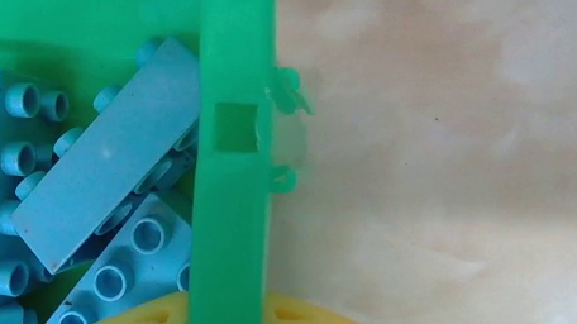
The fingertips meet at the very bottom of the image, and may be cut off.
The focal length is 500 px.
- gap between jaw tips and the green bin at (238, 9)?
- 5.7 cm.
